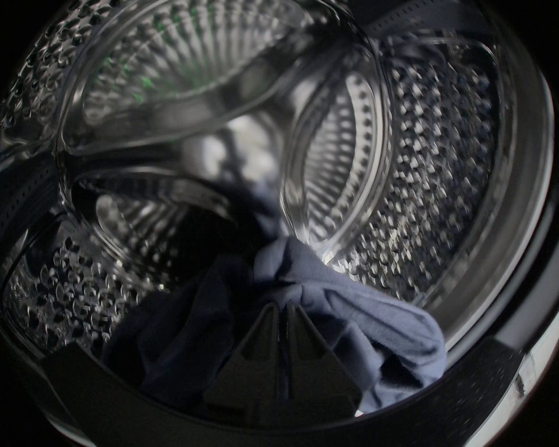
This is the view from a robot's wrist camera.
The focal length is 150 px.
**Give me the range from the camera to the point at 390,151. Use a full sentence.**
The distance between the lens and the point at 390,151 is 22.2 cm.

**Tell me: the point at 388,115 or the point at 380,135, which is nearer the camera? Use a full sentence.**
When the point at 388,115 and the point at 380,135 are compared by distance to the camera, the closer is the point at 388,115.

**Please identify which of the point at 395,120 and the point at 394,151 is nearest the camera. Use a full sentence.**
Depth-wise, of the point at 395,120 and the point at 394,151, the nearer is the point at 395,120.

